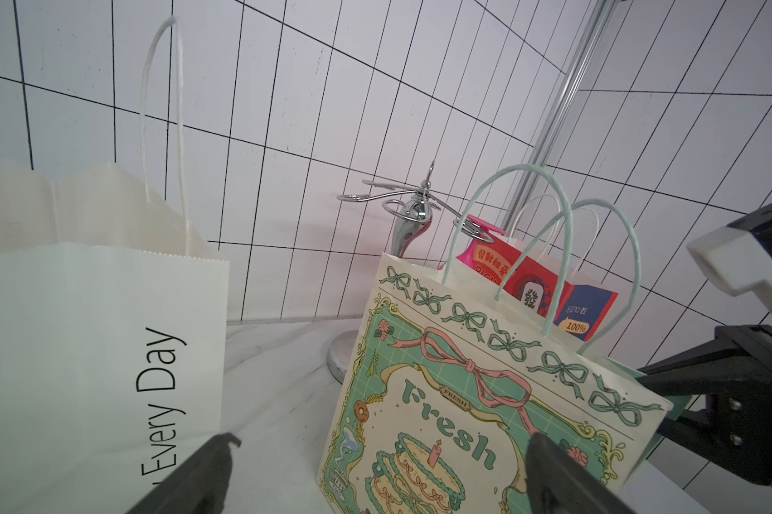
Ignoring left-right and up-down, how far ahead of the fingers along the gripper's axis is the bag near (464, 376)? 3.9 inches ahead.
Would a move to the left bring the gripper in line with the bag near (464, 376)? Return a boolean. False
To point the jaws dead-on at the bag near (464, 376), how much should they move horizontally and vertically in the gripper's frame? Go 2.7 inches right and 2.8 inches down.
